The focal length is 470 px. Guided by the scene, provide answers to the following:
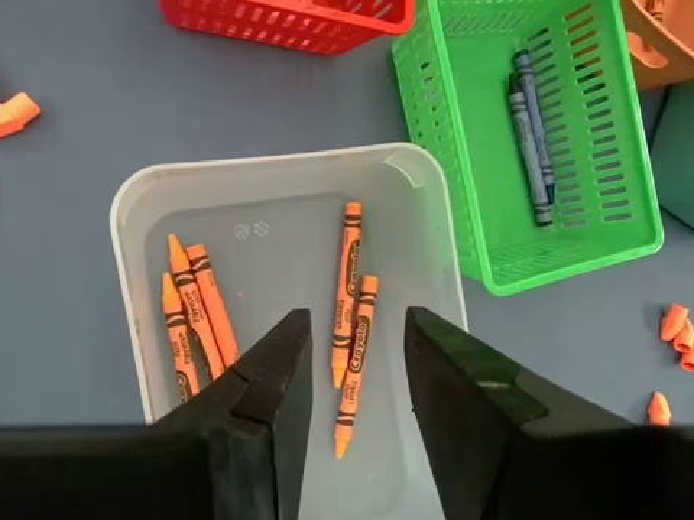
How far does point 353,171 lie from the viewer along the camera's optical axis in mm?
207

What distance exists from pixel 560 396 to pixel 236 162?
12.5 centimetres

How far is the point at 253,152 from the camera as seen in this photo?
0.229 m

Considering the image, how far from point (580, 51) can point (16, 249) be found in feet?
0.969

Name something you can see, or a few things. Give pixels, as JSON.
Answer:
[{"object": "clear tray", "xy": [143, 204]}]

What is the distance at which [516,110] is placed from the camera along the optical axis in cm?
27.8

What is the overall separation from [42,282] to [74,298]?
0.047ft

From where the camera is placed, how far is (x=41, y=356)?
189 mm

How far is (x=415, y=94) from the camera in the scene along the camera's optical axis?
0.238 m

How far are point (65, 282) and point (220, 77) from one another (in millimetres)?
120

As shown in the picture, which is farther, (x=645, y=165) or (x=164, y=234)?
(x=645, y=165)

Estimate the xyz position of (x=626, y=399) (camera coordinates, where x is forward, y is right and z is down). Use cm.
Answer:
(31.0, 17.7, 8.9)

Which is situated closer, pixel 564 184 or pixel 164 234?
pixel 164 234

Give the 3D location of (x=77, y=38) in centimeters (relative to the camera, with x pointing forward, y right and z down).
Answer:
(20.1, -12.1, -10.0)

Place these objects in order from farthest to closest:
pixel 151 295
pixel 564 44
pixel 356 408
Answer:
pixel 564 44 > pixel 356 408 > pixel 151 295

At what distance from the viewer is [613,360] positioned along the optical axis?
0.309 metres

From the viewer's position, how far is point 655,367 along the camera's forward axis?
0.322 meters

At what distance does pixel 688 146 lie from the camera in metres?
0.294
